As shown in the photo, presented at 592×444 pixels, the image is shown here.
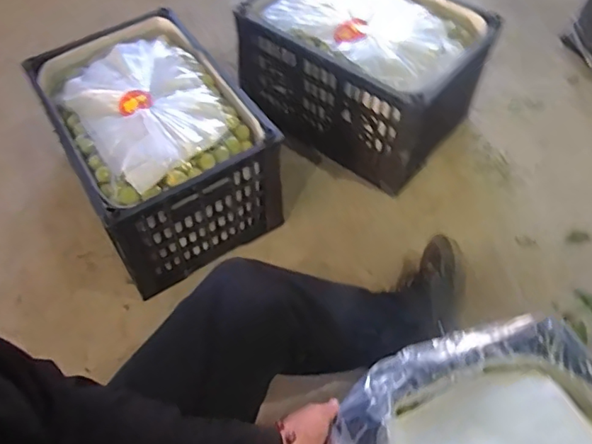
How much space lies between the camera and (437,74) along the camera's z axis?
3.593ft

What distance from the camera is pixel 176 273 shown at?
1.106 meters

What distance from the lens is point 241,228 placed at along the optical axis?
113.4 centimetres

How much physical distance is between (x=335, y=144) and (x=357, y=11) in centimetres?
30.2

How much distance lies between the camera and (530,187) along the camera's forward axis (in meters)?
1.284

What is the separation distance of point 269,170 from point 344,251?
0.255m

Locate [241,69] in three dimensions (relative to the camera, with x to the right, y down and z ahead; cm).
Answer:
(-13.8, -38.4, 132.9)

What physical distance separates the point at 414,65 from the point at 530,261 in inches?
18.95

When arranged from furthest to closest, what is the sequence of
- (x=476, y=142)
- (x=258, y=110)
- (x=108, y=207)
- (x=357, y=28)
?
(x=476, y=142)
(x=357, y=28)
(x=258, y=110)
(x=108, y=207)

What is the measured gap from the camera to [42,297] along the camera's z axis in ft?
3.503

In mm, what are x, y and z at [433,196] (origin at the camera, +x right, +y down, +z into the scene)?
(308, -59, 1240)

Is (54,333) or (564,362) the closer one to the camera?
(564,362)

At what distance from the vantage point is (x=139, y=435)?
49.7 cm

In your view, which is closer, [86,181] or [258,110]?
[86,181]

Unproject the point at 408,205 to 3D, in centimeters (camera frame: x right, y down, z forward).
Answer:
(25.0, -3.8, 122.3)

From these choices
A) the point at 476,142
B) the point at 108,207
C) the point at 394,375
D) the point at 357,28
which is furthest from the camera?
the point at 476,142

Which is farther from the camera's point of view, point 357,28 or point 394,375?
point 357,28

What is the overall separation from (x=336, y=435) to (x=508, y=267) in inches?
25.74

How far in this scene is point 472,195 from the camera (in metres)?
1.264

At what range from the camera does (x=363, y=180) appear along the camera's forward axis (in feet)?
4.205

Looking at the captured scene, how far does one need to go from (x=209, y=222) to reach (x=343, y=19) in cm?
55.3

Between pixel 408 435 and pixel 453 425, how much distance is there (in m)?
0.062

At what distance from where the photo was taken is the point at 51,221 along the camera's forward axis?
118.8 cm
